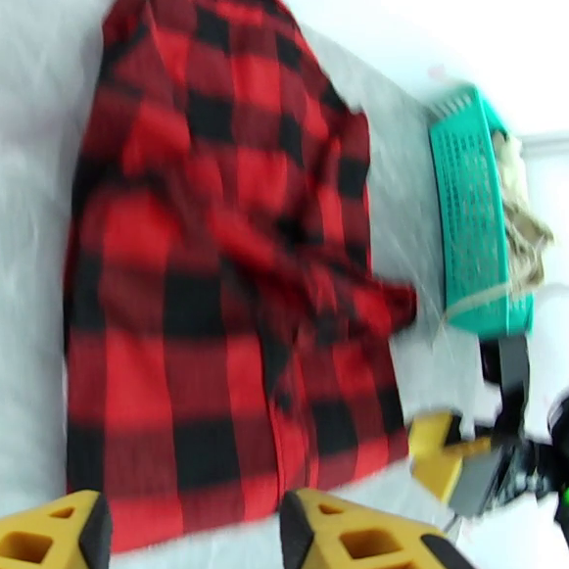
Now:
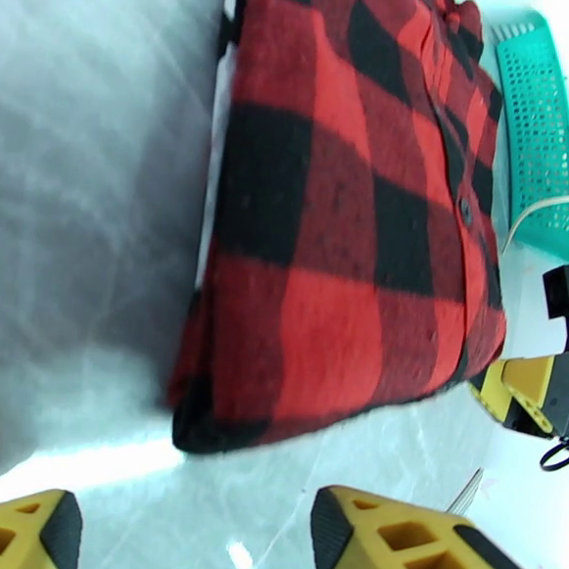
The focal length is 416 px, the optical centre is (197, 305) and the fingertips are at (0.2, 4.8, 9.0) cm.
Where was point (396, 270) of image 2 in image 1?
[200, 473]
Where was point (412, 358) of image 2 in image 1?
[217, 522]
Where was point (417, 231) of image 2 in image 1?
[223, 439]
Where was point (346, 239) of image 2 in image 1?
[144, 478]
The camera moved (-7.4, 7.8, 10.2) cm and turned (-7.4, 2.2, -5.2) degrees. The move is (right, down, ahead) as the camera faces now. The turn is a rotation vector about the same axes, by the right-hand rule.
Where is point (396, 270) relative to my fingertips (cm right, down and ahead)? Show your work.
Same point in image 1: (200, 473)
Lens distortion: too large to triangulate
Depth ≈ 12.2 cm
Right of the camera ≈ 6.4 cm
Down from the camera ≈ -1.1 cm
From the fingertips = (right, down, depth) - fingertips = (6.4, -1.1, 12.2) - (0.2, 4.8, 9.0) = (6.2, -5.9, 3.2) cm
If I closed now, would that point be between the fingertips? no
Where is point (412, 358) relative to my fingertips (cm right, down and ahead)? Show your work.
Same point in image 1: (217, 522)
Lens distortion: too large to triangulate
Depth ≈ 12.7 cm
Right of the camera ≈ 7.4 cm
Down from the camera ≈ 1.9 cm
From the fingertips = (right, down, depth) - fingertips = (7.4, 1.9, 12.7) - (0.2, 4.8, 9.0) = (7.2, -2.9, 3.7) cm
If I closed now, would that point be between the fingertips? no
